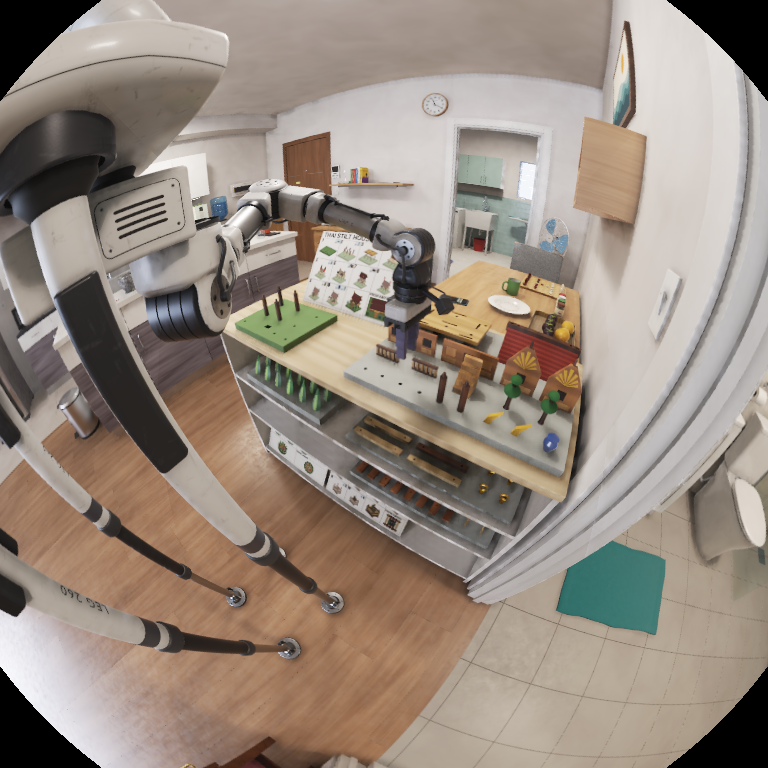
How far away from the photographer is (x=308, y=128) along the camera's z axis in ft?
9.533

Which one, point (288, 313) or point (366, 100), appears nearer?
point (288, 313)

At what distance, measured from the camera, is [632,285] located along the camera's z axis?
0.508 m

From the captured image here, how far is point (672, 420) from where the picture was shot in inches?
9.20

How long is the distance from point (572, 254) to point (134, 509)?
4064 millimetres

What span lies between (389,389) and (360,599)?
0.923 m

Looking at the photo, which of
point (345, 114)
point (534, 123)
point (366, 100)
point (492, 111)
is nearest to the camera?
point (534, 123)

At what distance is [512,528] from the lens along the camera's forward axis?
25.60 inches

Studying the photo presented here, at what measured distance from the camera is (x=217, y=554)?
1.030 metres

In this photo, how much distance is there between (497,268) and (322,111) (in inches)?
136.88

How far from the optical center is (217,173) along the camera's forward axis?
306.4 cm

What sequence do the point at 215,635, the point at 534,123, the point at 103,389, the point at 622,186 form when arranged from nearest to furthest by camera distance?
the point at 103,389, the point at 622,186, the point at 215,635, the point at 534,123

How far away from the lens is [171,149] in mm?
2250

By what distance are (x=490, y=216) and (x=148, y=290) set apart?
5.739 meters

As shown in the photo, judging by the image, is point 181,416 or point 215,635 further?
point 181,416

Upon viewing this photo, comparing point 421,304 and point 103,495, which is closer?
point 421,304

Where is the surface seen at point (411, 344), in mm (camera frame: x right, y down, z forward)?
(60, -87, 626)

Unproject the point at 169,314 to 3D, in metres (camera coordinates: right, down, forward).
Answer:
(-0.267, -0.086, 0.281)

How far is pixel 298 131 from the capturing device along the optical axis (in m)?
3.005

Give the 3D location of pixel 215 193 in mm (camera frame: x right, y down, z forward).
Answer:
(-2617, -2959, 3230)

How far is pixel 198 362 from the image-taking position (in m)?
1.937

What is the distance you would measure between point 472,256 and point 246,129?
458.8 centimetres

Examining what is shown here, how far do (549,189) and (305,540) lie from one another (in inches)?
132.57
